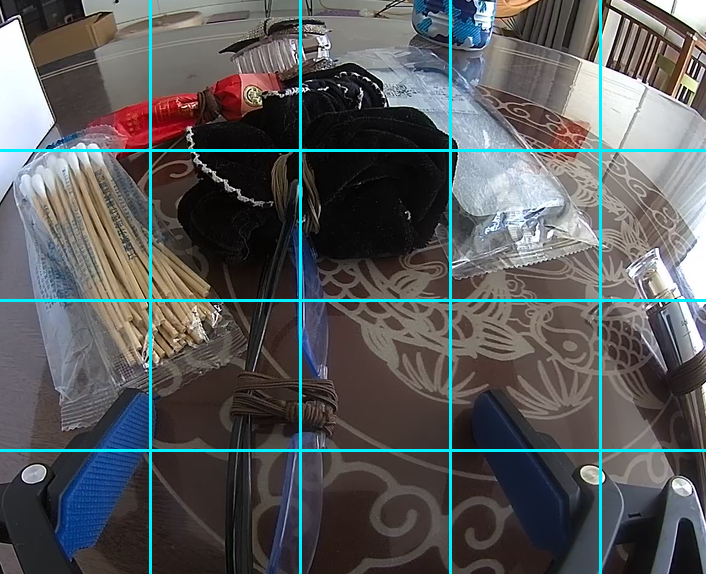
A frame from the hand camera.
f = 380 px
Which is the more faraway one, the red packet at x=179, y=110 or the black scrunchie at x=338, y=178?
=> red packet
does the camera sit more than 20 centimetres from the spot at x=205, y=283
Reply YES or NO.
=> NO
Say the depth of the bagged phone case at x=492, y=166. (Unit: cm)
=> 16.9
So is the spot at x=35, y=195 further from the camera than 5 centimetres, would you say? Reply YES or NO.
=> YES
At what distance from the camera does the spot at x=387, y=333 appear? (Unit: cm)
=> 12.6
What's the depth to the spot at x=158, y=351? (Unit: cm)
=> 10.7
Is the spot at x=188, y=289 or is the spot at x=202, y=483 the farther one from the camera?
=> spot at x=188, y=289
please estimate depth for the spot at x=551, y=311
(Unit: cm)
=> 13.7
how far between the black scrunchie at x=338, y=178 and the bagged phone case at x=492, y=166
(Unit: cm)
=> 9.6
